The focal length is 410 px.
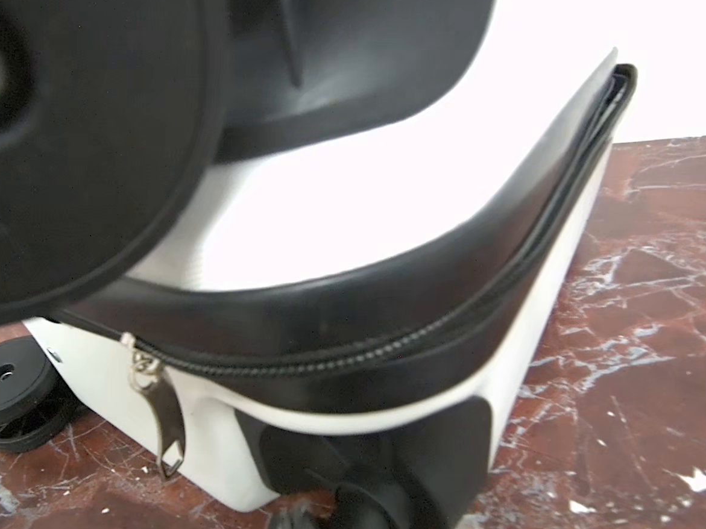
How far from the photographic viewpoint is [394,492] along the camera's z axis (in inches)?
4.82

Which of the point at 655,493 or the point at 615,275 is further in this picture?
the point at 615,275

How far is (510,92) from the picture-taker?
0.085 meters

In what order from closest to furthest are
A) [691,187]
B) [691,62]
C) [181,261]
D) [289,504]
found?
[181,261] → [289,504] → [691,187] → [691,62]

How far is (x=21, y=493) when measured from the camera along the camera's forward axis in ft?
0.638

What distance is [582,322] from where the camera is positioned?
275 mm

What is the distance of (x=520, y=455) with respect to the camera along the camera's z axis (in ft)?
0.661

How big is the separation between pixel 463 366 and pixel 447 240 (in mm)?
31

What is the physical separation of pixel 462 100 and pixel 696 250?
1.076 feet

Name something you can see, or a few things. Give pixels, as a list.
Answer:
- zipper (347, 359)

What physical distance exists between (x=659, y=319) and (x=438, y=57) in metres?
0.265

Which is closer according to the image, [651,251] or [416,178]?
[416,178]

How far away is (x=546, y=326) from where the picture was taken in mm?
274

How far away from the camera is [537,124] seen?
91 mm

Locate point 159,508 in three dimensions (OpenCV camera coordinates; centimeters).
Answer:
(-9.8, 11.6, 18.5)

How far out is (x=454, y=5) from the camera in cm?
7.0

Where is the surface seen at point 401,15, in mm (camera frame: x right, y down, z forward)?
(6, -35, 67)
